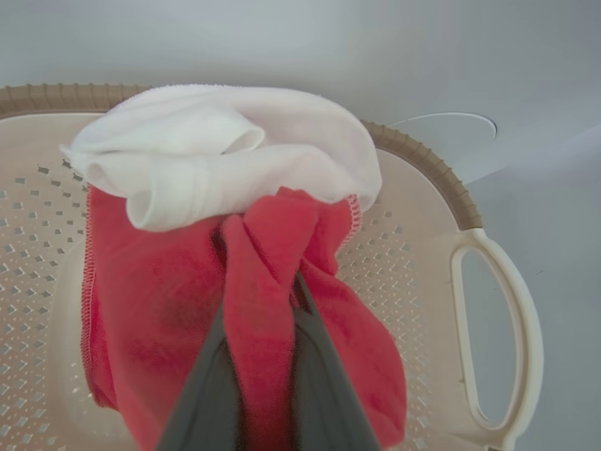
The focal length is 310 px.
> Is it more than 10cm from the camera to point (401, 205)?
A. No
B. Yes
B.
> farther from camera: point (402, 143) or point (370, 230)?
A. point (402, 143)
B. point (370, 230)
B.
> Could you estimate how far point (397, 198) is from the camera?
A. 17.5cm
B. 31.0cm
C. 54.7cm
A.
